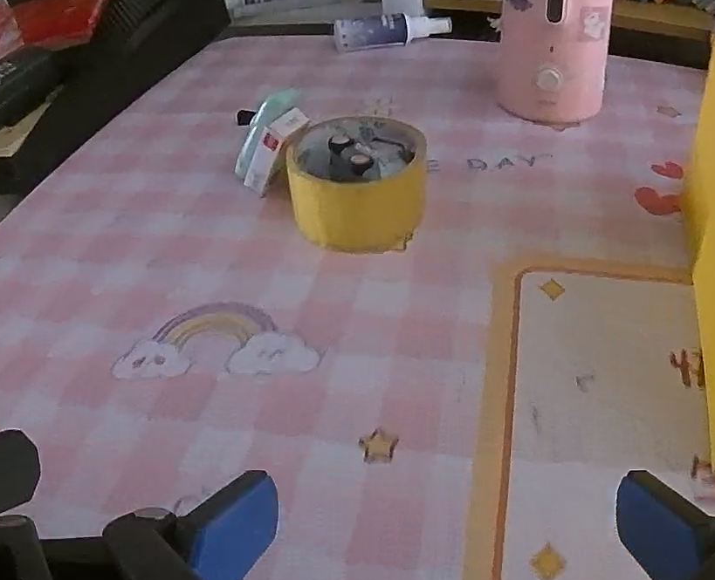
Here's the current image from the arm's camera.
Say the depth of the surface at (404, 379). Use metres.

0.290 m

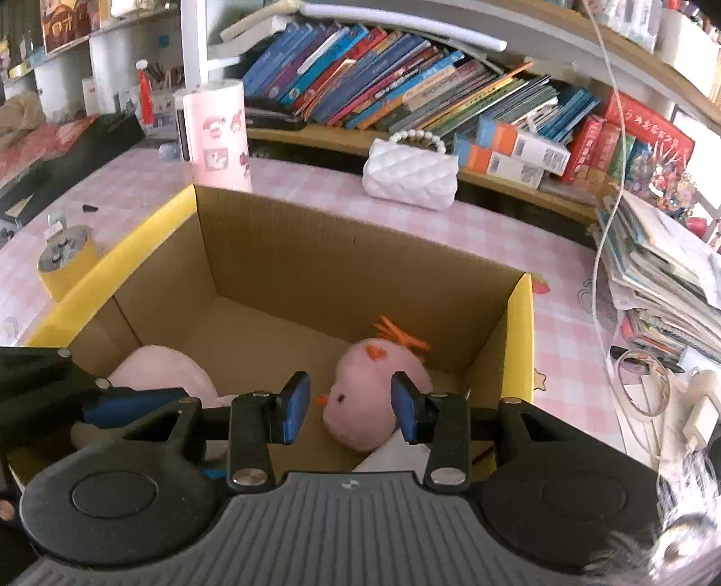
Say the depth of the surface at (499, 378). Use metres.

0.160 m

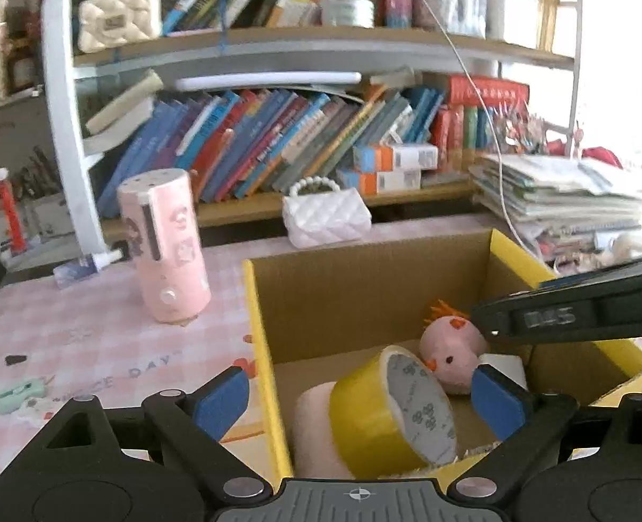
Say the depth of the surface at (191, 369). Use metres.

0.376 m

